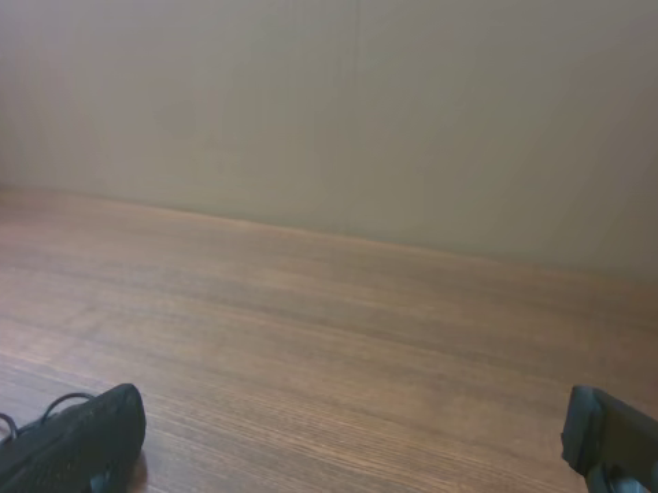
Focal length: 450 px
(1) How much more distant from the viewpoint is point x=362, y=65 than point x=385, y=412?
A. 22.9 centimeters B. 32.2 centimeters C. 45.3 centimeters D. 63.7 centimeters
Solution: A
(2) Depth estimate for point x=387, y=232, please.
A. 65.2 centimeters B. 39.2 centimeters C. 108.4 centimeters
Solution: A
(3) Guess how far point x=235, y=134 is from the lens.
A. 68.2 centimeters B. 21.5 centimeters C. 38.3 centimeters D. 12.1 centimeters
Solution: A
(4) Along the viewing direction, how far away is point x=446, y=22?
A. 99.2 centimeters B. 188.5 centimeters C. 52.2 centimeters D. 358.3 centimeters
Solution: C
